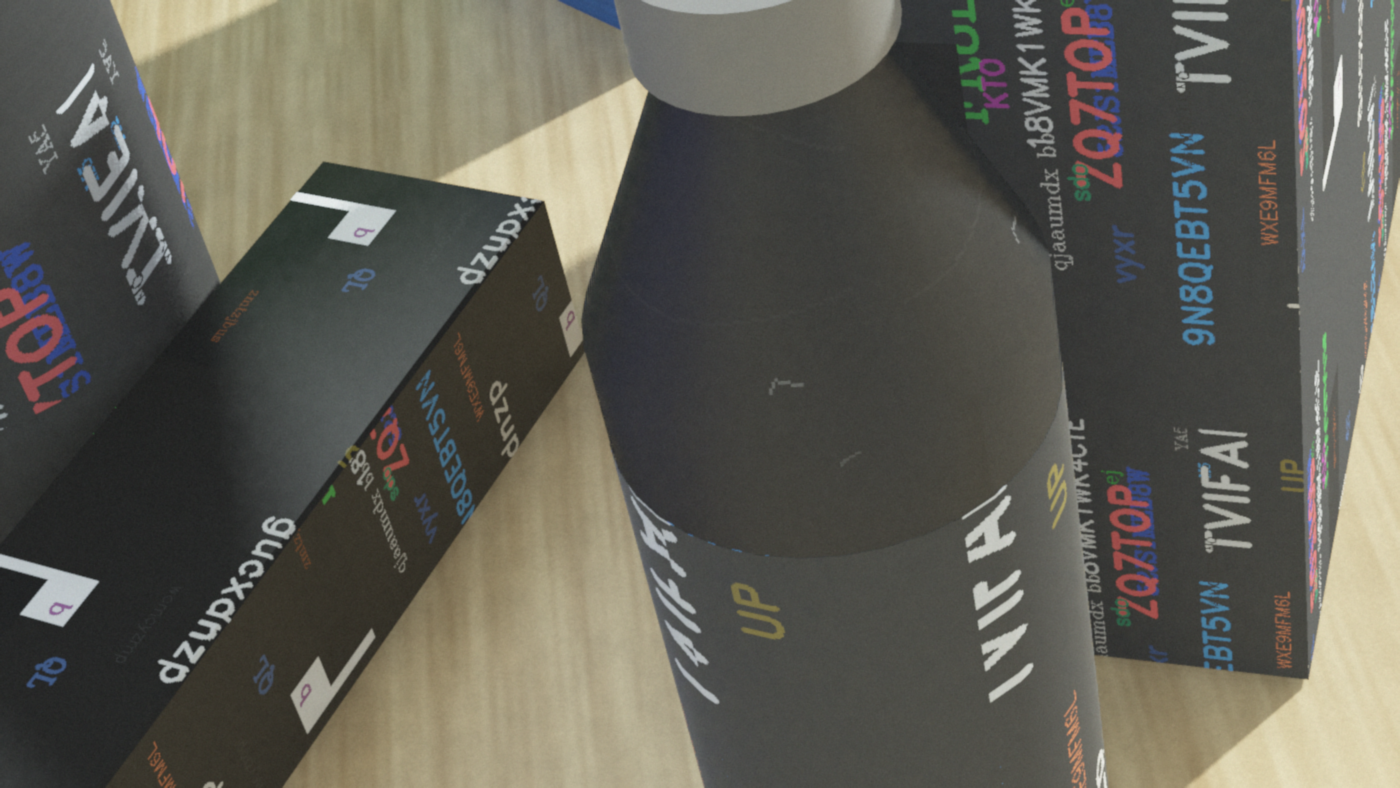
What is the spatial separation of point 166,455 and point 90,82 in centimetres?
6.1

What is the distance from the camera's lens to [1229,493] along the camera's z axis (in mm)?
376

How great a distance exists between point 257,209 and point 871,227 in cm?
27.5

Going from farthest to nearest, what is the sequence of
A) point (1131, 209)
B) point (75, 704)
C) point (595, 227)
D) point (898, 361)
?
1. point (595, 227)
2. point (75, 704)
3. point (1131, 209)
4. point (898, 361)

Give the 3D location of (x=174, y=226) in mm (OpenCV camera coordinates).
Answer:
(-91, -29, 453)

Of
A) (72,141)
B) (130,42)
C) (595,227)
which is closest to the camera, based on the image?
(72,141)

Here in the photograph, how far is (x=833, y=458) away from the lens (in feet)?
0.949

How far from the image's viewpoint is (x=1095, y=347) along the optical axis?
0.364 m

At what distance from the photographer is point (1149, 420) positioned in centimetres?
37.1

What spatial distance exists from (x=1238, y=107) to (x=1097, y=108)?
0.059ft

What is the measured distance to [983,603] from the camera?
1.023 feet

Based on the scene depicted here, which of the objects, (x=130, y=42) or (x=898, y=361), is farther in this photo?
(x=130, y=42)

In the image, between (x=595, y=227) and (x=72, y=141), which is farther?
(x=595, y=227)

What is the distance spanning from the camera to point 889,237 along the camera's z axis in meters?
0.283

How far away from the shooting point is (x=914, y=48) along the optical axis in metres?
0.337

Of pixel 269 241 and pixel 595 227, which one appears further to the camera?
pixel 595 227

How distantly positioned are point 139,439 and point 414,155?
12.6 centimetres

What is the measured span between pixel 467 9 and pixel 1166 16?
277 millimetres

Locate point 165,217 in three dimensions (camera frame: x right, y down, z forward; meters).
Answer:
(-0.091, -0.030, 0.450)

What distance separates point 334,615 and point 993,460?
0.157 metres

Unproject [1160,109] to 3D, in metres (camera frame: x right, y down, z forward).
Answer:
(0.058, -0.036, 0.332)

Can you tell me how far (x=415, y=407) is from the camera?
43.4cm

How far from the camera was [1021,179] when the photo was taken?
0.347 meters
